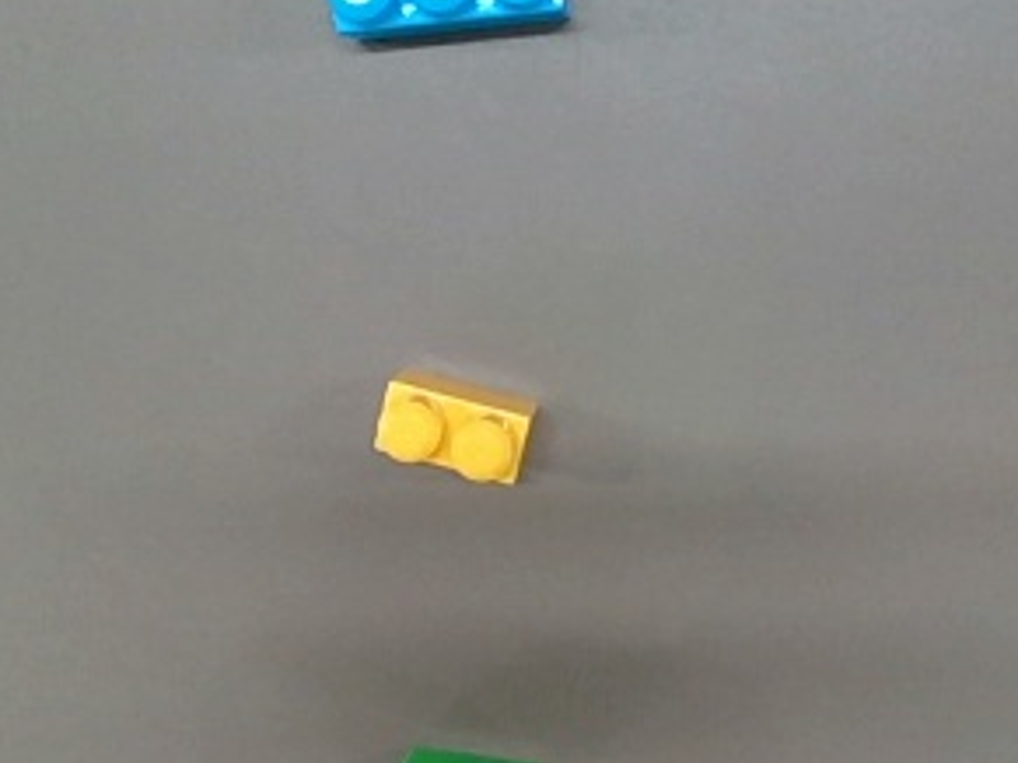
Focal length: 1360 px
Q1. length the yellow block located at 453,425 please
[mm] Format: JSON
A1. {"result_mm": 62}

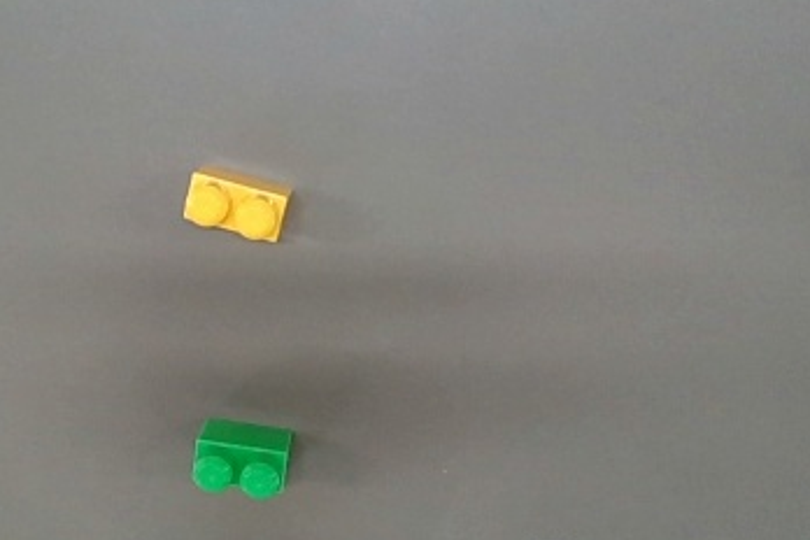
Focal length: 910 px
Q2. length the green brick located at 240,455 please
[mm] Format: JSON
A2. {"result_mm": 61}

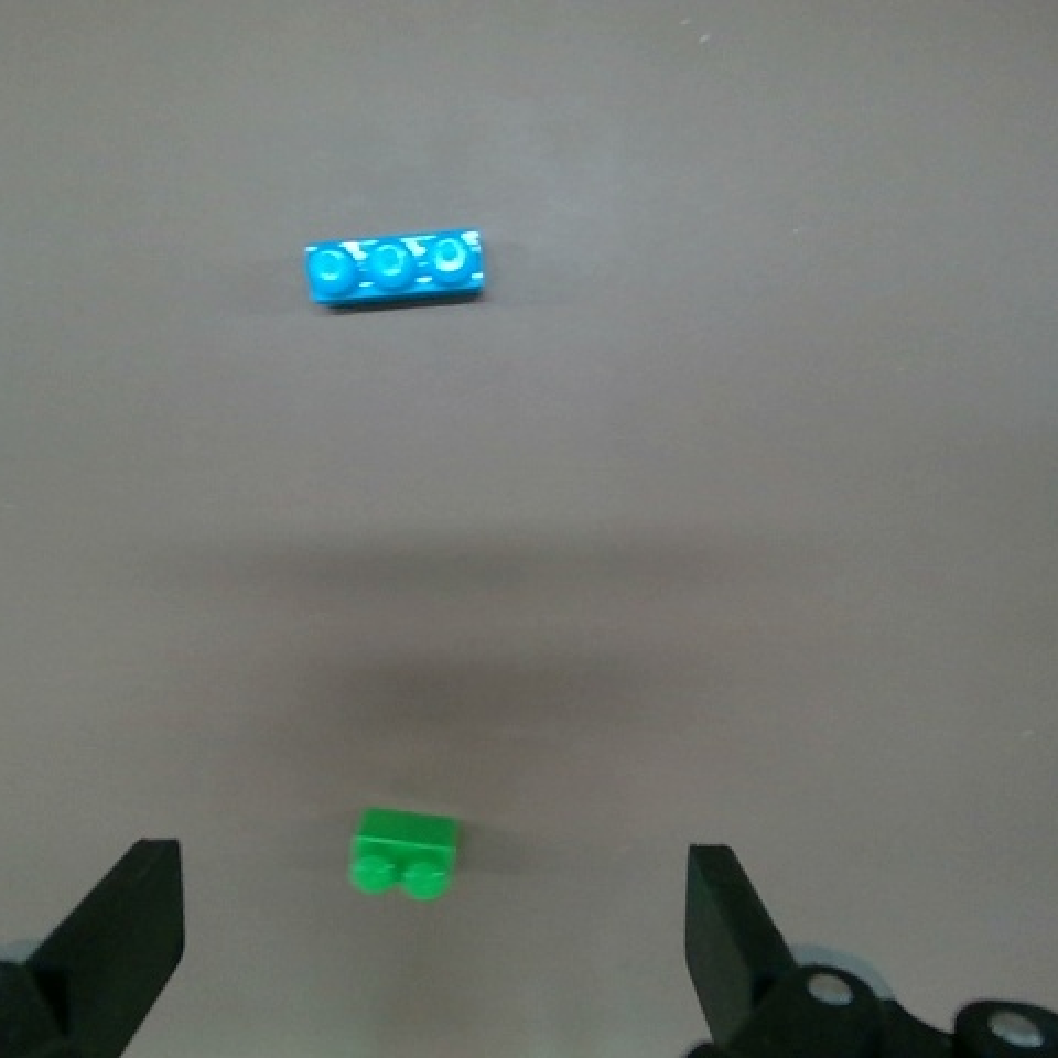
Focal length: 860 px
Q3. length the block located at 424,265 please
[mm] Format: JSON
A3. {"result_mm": 95}

